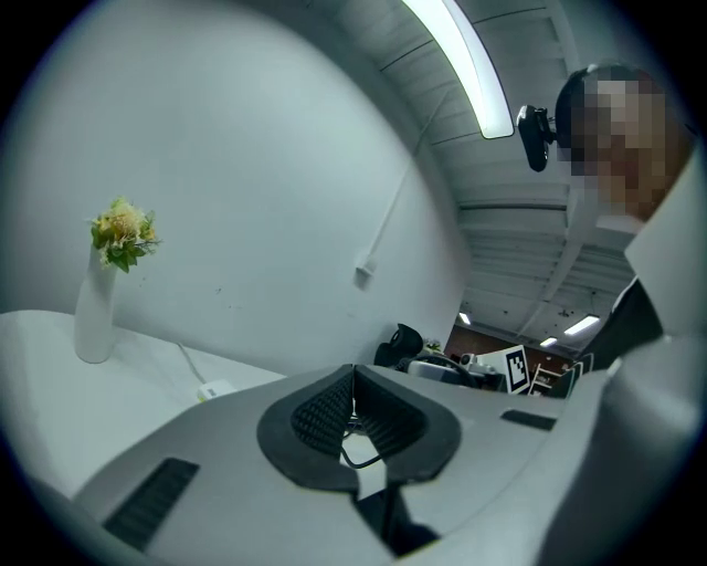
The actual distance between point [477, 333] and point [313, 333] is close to 4743 millimeters.
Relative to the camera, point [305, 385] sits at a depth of 80 millimeters.
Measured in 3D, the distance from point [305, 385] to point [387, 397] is 44 millimeters.
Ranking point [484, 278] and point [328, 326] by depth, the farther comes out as point [484, 278].
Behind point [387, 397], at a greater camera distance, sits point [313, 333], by 632 millimeters.
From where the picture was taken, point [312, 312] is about 688 millimeters away.
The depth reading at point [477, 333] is 3743 millimeters.
